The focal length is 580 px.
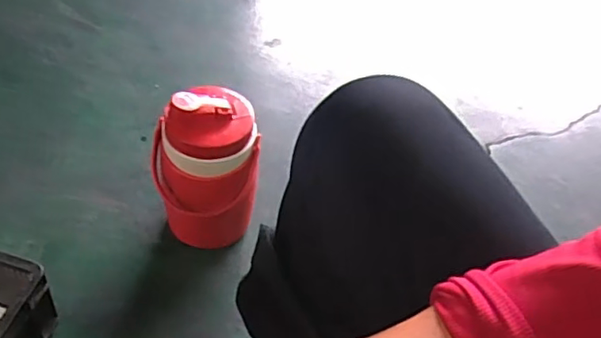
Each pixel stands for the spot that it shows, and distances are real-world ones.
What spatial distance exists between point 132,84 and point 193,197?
44.1 centimetres

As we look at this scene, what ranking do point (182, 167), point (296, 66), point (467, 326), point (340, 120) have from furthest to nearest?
point (296, 66), point (182, 167), point (340, 120), point (467, 326)

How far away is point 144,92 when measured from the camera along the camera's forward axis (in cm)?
102.1

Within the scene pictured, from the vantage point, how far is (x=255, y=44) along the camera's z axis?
1159 mm

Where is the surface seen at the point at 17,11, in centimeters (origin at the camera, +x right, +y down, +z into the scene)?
(-58.0, -32.2, 113.6)

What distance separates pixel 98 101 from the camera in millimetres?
967

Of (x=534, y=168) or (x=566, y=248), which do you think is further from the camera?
(x=534, y=168)

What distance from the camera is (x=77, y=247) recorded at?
77.0 centimetres

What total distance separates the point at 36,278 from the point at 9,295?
0.413ft

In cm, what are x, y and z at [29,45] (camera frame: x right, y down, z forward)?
(-52.2, -23.8, 106.6)

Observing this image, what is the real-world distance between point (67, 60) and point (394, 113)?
2.667 ft

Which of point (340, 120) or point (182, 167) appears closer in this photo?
point (340, 120)

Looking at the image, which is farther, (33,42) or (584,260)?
(33,42)

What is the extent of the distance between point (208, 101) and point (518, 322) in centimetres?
45.7

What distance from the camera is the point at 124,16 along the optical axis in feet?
3.85

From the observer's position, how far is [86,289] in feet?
2.39

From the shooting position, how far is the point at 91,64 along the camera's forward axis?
3.476 feet

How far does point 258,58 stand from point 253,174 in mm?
466

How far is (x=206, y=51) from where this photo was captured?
1.14 meters

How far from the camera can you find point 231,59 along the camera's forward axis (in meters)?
1.11

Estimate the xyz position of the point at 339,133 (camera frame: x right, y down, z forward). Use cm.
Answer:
(2.7, -2.5, 44.8)

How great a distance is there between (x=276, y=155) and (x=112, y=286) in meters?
0.34

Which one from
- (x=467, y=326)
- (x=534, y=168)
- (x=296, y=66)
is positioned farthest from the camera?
(x=296, y=66)
